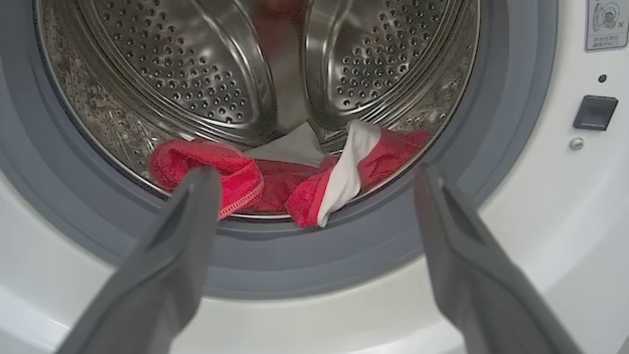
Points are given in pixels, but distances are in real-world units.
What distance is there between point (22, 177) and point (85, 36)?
39.3 cm

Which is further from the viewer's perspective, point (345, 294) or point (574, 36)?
point (345, 294)

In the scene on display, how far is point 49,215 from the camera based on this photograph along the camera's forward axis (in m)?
0.32

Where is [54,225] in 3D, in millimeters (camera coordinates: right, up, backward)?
(-169, -32, -321)

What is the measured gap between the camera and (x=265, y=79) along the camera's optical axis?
2.151ft

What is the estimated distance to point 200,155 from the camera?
0.40m

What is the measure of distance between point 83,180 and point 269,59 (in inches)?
14.16

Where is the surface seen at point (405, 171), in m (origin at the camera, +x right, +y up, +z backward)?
(0.075, 0.004, -0.400)

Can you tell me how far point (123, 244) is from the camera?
1.090 ft

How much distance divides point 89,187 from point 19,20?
4.65 inches

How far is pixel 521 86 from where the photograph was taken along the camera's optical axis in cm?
28.6

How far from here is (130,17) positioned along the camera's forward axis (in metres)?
0.62

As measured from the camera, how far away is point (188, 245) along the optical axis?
0.283ft

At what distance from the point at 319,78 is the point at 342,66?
35 millimetres

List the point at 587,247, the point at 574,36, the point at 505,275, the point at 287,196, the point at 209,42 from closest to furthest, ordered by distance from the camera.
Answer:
the point at 505,275, the point at 574,36, the point at 587,247, the point at 287,196, the point at 209,42

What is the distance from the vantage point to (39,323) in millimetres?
357

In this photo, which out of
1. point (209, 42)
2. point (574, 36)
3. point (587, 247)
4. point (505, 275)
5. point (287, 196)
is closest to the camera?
point (505, 275)

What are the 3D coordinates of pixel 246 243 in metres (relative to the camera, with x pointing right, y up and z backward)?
(-0.052, -0.052, -0.385)

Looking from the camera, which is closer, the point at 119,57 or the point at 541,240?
the point at 541,240

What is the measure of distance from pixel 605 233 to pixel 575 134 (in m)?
0.08

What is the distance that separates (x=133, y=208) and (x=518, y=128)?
27.5 cm

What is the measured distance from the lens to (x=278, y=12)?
610 mm

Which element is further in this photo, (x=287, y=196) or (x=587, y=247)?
(x=287, y=196)
